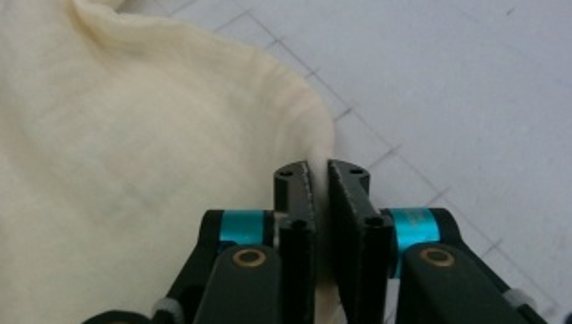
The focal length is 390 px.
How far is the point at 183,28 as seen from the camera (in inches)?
5.18

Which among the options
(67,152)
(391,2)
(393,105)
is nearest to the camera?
(67,152)

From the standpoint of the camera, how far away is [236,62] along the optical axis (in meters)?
0.12

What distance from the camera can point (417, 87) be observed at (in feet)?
0.44

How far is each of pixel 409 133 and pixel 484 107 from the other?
26mm

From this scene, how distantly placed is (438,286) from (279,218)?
34mm

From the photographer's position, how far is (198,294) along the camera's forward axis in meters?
0.07

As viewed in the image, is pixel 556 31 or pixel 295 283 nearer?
pixel 295 283

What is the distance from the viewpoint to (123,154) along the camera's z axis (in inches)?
4.34

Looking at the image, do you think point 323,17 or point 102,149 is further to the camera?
point 323,17

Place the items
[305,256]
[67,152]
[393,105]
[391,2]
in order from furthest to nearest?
[391,2] > [393,105] > [67,152] > [305,256]

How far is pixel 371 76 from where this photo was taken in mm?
136

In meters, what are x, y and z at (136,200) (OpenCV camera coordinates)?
(-0.040, 0.010, 0.103)

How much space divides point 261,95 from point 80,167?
0.06 meters

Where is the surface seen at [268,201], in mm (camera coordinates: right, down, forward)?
(-5, 10, 102)

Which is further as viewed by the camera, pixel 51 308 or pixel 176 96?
pixel 176 96

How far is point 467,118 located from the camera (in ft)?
0.42

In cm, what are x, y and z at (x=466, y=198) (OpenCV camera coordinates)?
(5.2, 1.1, 11.5)

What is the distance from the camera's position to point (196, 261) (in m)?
0.07

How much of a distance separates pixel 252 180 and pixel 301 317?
42 mm

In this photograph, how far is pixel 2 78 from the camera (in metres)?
0.13

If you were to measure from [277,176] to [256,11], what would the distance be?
0.09 meters

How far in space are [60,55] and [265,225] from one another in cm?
10.1
